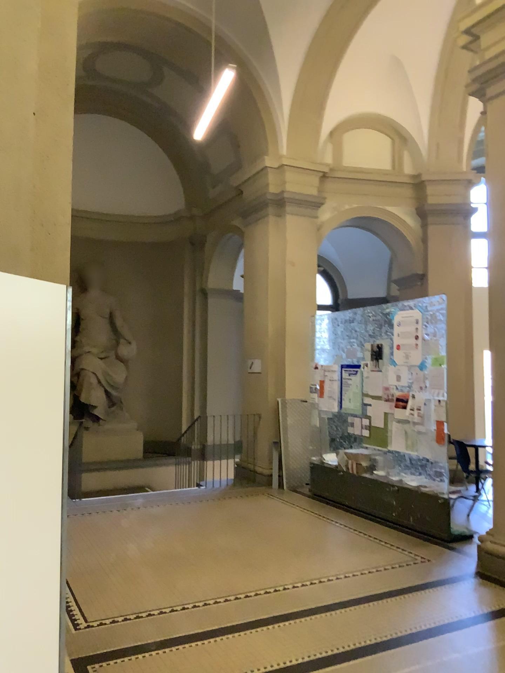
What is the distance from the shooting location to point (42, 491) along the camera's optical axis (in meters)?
1.95

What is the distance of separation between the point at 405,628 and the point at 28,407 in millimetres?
2910

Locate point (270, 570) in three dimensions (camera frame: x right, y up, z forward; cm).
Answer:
(16, -197, 458)

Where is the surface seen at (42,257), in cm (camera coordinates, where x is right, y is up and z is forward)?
(-92, 32, 247)

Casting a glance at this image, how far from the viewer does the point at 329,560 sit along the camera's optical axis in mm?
4891

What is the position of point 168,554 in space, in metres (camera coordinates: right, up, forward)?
(-0.73, -1.97, 4.91)

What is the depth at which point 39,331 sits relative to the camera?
6.43ft

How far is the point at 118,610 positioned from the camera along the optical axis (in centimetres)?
373

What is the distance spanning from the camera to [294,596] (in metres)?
4.06

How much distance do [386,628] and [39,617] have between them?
246cm

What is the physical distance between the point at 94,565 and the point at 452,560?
9.89 ft

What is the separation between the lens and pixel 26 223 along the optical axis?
7.97ft

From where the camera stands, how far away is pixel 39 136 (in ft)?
8.41

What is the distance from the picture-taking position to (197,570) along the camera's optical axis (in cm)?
453

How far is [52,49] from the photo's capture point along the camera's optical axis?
2.65 m
